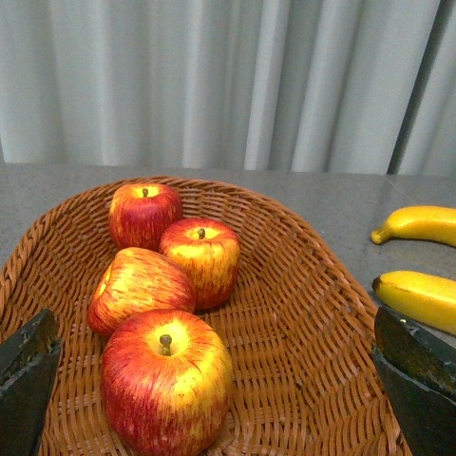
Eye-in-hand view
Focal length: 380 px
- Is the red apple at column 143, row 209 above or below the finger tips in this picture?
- above
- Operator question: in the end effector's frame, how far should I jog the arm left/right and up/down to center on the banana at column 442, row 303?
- 20.8 cm to the right, 13.2 cm down
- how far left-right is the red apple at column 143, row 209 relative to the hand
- 3.5 cm to the left
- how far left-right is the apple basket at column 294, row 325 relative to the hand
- 8.1 cm to the right
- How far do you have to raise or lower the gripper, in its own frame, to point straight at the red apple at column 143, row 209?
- 7.5 cm down
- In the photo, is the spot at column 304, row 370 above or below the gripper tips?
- below
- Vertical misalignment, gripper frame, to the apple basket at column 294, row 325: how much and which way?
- 13.2 cm down
